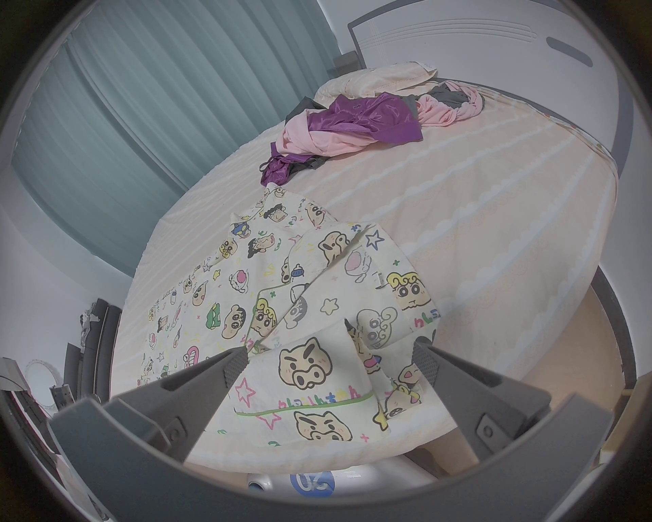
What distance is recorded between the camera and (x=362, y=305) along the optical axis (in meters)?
0.180

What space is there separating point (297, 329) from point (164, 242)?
0.891m

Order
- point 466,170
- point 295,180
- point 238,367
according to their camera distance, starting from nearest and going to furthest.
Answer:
point 238,367 → point 466,170 → point 295,180

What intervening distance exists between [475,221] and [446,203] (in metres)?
0.046

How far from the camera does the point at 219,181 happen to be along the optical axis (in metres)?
0.690

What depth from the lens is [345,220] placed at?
0.835ft

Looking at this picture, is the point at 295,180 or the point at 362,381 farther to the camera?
the point at 295,180

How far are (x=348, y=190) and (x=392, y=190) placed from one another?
0.249ft

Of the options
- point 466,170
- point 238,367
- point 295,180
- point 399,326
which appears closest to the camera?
point 238,367

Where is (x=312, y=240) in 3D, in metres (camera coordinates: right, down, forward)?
(-0.017, -0.027, 0.232)

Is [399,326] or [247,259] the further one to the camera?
[247,259]

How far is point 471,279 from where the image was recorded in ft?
0.479

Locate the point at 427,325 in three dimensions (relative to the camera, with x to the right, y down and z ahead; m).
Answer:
(0.089, 0.056, 0.135)

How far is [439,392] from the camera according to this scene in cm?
6.4

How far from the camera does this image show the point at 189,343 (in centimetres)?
24.7

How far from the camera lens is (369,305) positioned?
0.176 meters

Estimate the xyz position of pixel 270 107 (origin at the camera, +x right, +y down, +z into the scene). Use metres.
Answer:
(-0.427, -1.200, 1.071)

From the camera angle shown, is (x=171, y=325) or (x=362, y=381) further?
(x=171, y=325)

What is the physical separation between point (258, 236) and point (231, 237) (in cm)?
6.8

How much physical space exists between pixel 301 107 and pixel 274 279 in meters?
0.476

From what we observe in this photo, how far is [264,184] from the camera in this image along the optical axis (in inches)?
16.66

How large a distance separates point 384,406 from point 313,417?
2.39 inches

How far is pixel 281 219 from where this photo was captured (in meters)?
0.302
